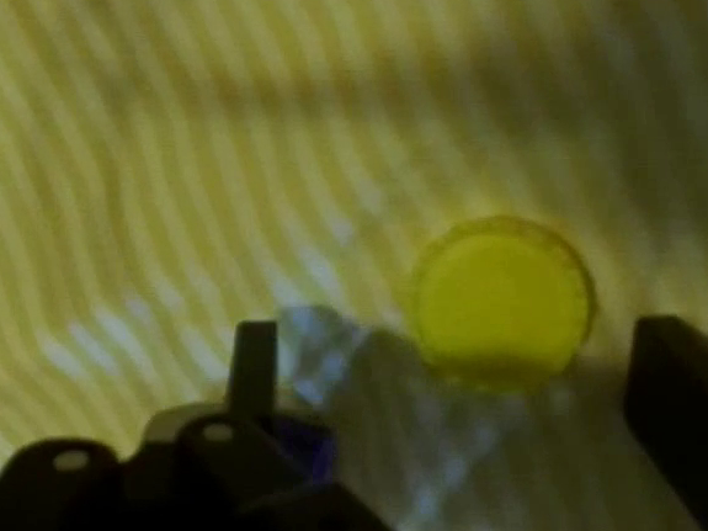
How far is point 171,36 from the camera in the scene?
0.174 meters

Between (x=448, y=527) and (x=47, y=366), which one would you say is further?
(x=47, y=366)

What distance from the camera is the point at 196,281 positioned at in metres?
0.182

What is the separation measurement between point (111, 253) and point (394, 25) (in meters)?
0.077

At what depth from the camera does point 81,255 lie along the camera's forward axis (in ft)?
0.629

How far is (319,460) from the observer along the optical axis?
17.5 centimetres

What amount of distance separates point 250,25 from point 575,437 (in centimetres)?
9.5

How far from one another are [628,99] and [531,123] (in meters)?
0.016

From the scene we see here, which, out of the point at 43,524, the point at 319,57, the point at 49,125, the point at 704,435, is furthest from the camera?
the point at 49,125

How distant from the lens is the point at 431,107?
0.157 meters

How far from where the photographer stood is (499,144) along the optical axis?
154mm

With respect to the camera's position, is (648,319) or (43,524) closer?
(43,524)

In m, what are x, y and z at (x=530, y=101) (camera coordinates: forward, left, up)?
(0.151, -0.029, 0.027)

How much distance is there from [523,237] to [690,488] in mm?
48

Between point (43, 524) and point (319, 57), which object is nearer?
point (43, 524)

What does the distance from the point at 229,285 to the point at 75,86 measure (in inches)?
2.09

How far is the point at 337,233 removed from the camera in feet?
0.554

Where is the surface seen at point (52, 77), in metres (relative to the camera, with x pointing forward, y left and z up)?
(0.187, 0.064, 0.040)

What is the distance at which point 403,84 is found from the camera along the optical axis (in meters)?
0.158

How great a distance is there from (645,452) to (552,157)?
53mm

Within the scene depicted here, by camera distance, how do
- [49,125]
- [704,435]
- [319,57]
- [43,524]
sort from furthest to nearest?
[49,125] > [319,57] > [704,435] > [43,524]

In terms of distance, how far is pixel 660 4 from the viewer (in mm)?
141

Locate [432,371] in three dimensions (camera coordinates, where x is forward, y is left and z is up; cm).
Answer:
(16.7, -1.4, -1.9)
